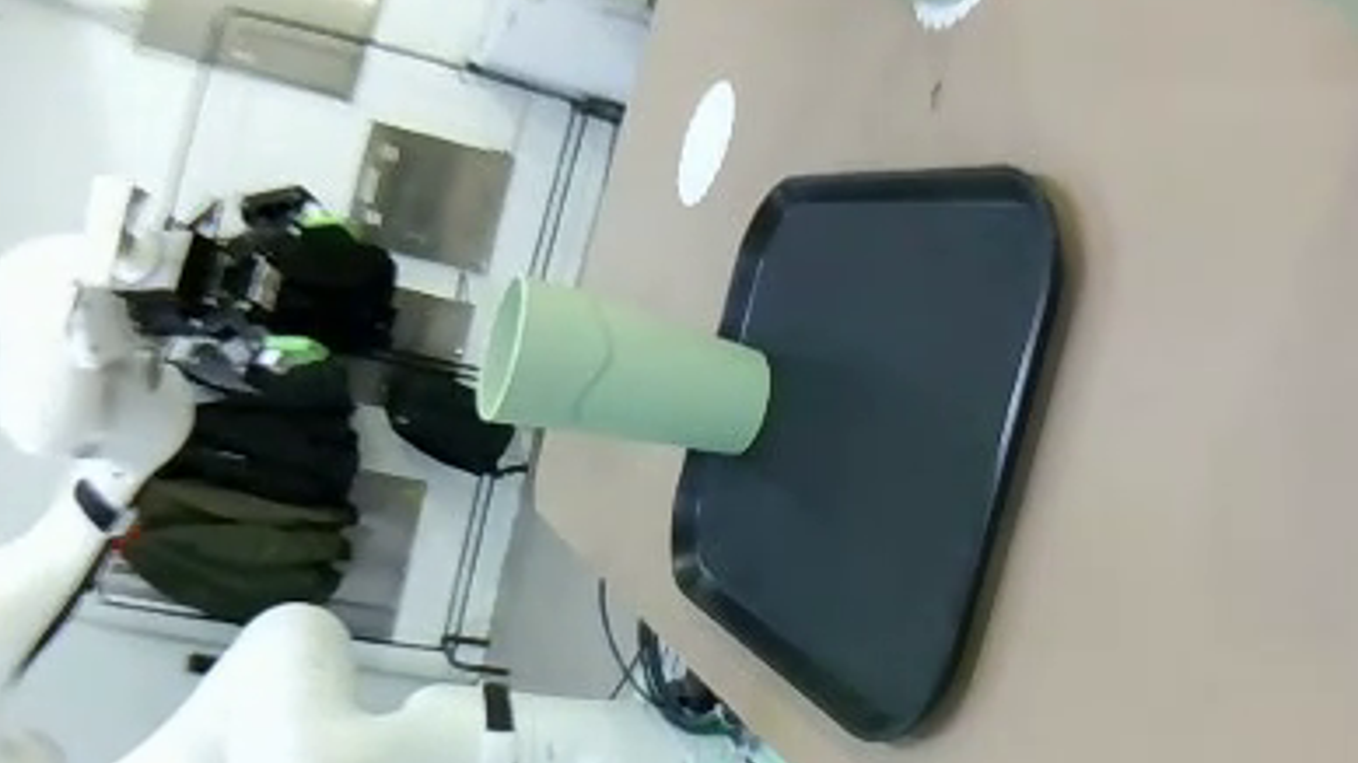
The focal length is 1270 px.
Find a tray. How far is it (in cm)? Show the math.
Location: (897, 299)
Opposite edges: (795, 687), (929, 172)
Size in the image = √((929 − 795)² + (687 − 172)²) = 532 px
Physical size ≈ 26.5 cm
Depth = focal length × physical size ÷ size in the image = 1270 × 26.5 ÷ 532 = 63.3 cm
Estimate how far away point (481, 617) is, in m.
4.63
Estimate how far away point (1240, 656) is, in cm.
39.5
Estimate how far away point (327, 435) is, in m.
3.97
